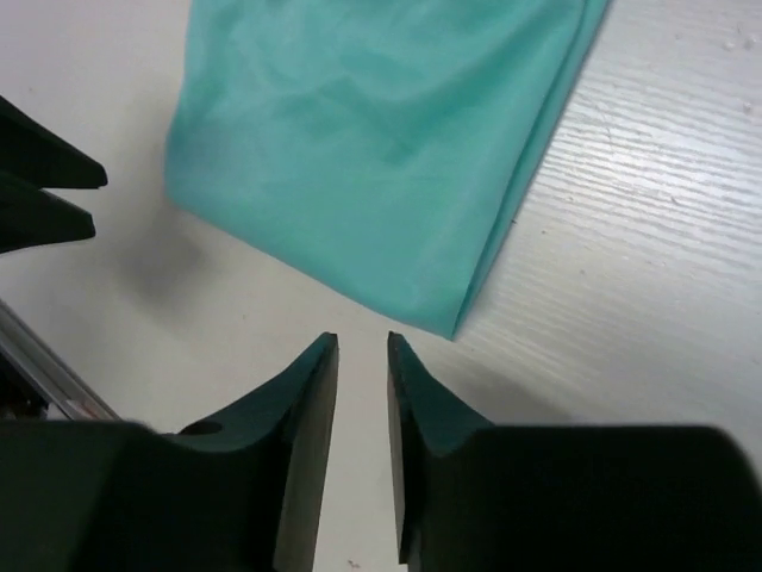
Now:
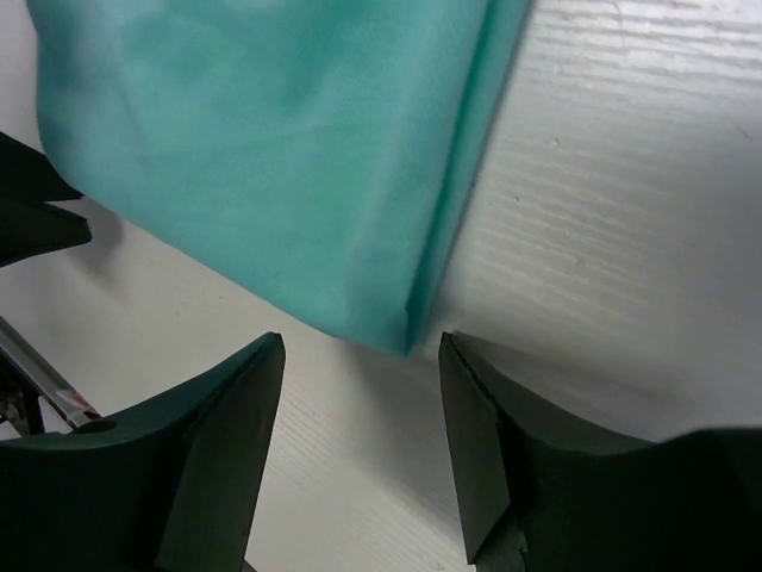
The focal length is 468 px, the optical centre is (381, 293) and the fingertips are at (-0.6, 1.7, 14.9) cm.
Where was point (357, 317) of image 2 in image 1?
[425, 302]
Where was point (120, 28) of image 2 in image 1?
[270, 98]
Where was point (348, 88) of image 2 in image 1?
[439, 155]
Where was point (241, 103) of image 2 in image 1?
[355, 156]
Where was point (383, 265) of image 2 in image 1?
[453, 263]
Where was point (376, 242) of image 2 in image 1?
[450, 246]
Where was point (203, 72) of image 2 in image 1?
[330, 133]
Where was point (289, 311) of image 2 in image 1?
[365, 303]
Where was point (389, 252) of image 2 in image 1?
[459, 253]
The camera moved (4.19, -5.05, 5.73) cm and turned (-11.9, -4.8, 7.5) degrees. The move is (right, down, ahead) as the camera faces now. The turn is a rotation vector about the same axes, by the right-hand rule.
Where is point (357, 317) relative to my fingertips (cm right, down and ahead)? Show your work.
Match in image 1: (425, 302)
Lens distortion: small
Corrected for the turn = (425, 302) rotated by (11.9, 4.8, -7.5) degrees = (461, 195)
Shift in y = 195 - 317 = -122 px
Pixels from centre = 195 - 293 = -98 px
Depth = (focal length * move down - pixels from centre * move ahead) / shift = (468 * (-5.05) - (-98) * 5.73) / (-122) = (-2363.4 - (-561.54)) / (-122) = -1801.86 / (-122) = 14.8 cm
Right of the camera = (x - centre x) * depth / focal length = (357 - 381) * 14.8 / 468 = -0.8 cm
Down from the camera = (y - centre y) * depth / focal length = (317 - 293) * 14.8 / 468 = 0.8 cm
Offset = (right, down, depth) - fingertips = (-0.8, 0.8, 14.8) - (-0.6, 1.7, 14.9) = (-0.2, -0.9, -0.1) cm
Between the fingers? maybe
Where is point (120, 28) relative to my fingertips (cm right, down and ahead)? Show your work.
Match in image 1: (270, 98)
Lens distortion: small
Corrected for the turn = (270, 98) rotated by (11.9, 4.8, -7.5) degrees = (267, -7)
Shift in x = 267 - 120 = 147 px
Pixels from centre = 267 - 381 = -114 px
Depth = (focal length * move right - pixels from centre * move ahead) / shift = (468 * 4.19 - (-114) * 5.73) / 147 = (1960.92 - (-653.22)) / 147 = 2614.14 / 147 = 17.8 cm
Right of the camera: about -10.1 cm
Down from the camera: about -10.2 cm
Offset = (right, down, depth) - fingertips = (-10.1, -10.2, 17.8) - (-0.6, 1.7, 14.9) = (-9.5, -11.9, 2.9) cm
Between the fingers? no
